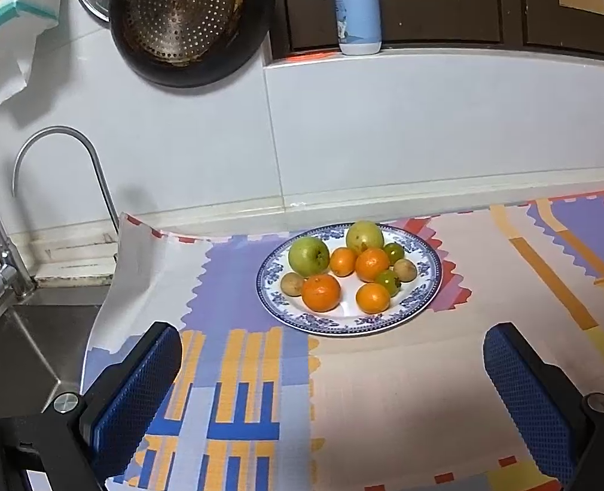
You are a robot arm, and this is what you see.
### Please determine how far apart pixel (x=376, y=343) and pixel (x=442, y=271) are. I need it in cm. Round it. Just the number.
12

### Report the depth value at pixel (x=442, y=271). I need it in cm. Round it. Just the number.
40

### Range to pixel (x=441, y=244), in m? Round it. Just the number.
0.47

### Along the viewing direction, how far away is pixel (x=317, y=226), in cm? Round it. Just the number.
54

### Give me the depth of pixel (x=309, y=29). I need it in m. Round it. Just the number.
0.47

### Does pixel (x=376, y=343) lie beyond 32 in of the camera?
No.

